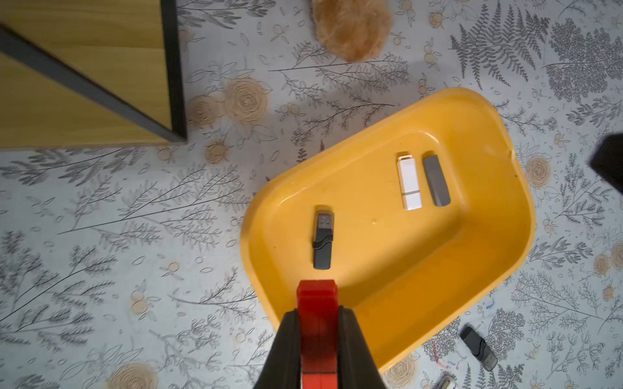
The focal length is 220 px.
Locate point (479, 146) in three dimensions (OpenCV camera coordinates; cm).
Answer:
(16.2, -4.5, 21.5)

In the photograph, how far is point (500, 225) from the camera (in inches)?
9.17

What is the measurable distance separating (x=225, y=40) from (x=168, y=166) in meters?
0.12

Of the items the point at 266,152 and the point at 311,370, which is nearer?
the point at 311,370

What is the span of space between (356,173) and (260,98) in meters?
0.12

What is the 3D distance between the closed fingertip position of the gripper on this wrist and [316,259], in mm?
120

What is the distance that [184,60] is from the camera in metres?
0.20

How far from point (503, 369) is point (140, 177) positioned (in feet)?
1.49

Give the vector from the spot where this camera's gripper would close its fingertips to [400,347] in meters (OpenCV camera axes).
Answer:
(0.072, 0.068, 0.087)

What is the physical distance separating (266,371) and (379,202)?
201mm

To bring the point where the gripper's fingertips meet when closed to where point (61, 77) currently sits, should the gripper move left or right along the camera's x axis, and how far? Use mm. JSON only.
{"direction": "left", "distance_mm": 97}

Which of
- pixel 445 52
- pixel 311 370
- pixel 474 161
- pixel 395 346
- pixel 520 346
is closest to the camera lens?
pixel 311 370

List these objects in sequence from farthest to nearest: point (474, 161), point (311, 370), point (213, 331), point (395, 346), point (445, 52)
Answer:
point (445, 52) → point (474, 161) → point (213, 331) → point (395, 346) → point (311, 370)

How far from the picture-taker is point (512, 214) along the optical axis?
21.8cm

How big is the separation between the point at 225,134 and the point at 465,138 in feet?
0.78

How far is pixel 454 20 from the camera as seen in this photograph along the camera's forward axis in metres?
0.26

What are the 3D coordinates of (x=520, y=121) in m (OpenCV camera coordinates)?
(0.260, -0.087, 0.276)

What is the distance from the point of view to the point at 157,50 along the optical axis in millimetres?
188

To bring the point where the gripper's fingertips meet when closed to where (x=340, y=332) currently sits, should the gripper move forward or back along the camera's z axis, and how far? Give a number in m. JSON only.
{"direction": "back", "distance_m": 0.026}

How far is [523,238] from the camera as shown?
21.3 centimetres

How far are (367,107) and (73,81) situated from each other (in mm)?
219

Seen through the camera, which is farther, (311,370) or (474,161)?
(474,161)

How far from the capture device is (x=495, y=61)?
26.8cm

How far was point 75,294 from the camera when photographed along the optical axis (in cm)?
18.6

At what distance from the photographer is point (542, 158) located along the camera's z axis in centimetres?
28.3

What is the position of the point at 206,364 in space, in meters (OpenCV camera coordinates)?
(-0.101, 0.150, 0.207)

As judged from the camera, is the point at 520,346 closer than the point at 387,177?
No
